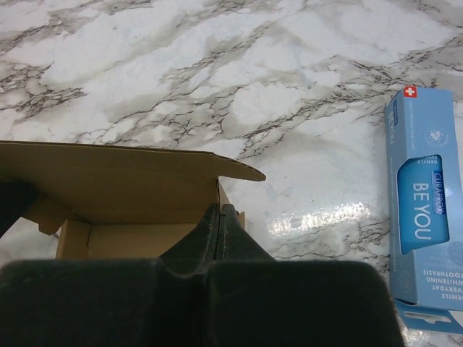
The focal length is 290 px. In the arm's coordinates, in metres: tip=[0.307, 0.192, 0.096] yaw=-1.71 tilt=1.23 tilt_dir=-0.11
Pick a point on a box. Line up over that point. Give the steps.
Box: pixel (427, 272)
Where the gripper would land: (235, 235)
Gap right in the image ≈ 0.125 m
Gap up in the image ≈ -0.031 m
Image right, in the arm's axes = (cos(yaw), sin(yaw)) = (cos(-1.71), sin(-1.71)) = (-0.139, -0.990)
Image up, in the arm's axes = (-sin(yaw), cos(yaw)) = (0.990, -0.139)
Move = gap right * image right + gap up * image up = 0.125 * (-0.139, -0.990) + (-0.031) * (0.990, -0.139) = (-0.048, -0.119) m
Target = tip + move = (0.307, 0.192) + (-0.048, -0.119) = (0.259, 0.073) m
Distance to move = sqrt((-0.048)^2 + (-0.119)^2) = 0.128 m
Lined up before moving (within 0.02 m)? 0.128 >= 0.02, so no
